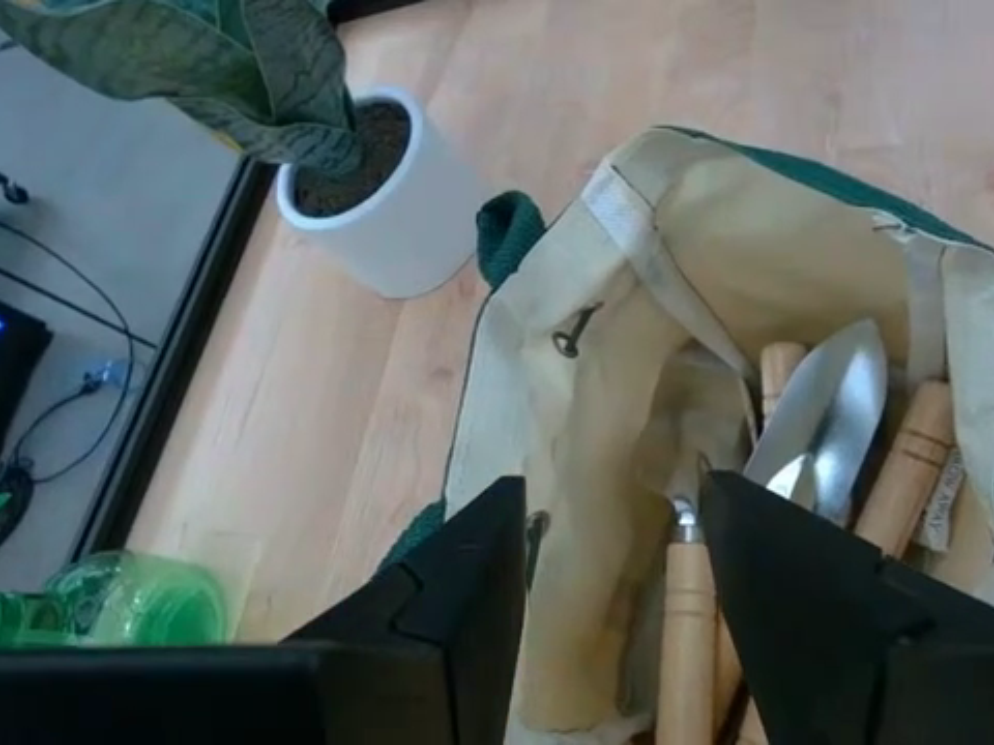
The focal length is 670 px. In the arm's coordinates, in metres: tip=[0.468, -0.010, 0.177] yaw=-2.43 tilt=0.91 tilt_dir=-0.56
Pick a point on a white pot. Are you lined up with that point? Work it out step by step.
White pot: at (402, 239)
Where the gripper would land if lowered vertically: (739, 640)
Error right in the picture ~ -0.141 m
Error up in the picture ~ 0.198 m
Picture right, in the arm's axes = (cos(yaw), sin(yaw)) = (cos(-2.43), sin(-2.43)) = (-0.757, -0.653)
Picture up, in the arm's axes = (-sin(yaw), cos(yaw)) = (0.653, -0.757)
Move = error right * picture right + error up * picture up = -0.141 * (-0.757, -0.653) + 0.198 * (0.653, -0.757) = (0.236, -0.058) m
New position = tip + move = (0.468, -0.010) + (0.236, -0.058) = (0.704, -0.068) m
Distance to move = sqrt(0.236**2 + (-0.058)**2) = 0.243 m
Lined up (within 0.02 m)? 0.243 >= 0.02, so no
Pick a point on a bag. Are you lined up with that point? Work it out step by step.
Bag: at (723, 249)
Where the gripper would land if lowered vertically: (739, 640)
Error right in the picture ~ 0.021 m, ignoring height (the point only appears left of the landing spot because of the viewpoint)
Error up in the picture ~ 0.105 m
Picture right, in the arm's axes = (cos(yaw), sin(yaw)) = (cos(-2.43), sin(-2.43)) = (-0.757, -0.653)
Picture up, in the arm's axes = (-sin(yaw), cos(yaw)) = (0.653, -0.757)
Move = error right * picture right + error up * picture up = 0.021 * (-0.757, -0.653) + 0.105 * (0.653, -0.757) = (0.053, -0.093) m
New position = tip + move = (0.468, -0.010) + (0.053, -0.093) = (0.521, -0.103) m
Distance to move = sqrt(0.053**2 + (-0.093)**2) = 0.107 m
Lined up (within 0.02 m)? 0.107 >= 0.02, so no
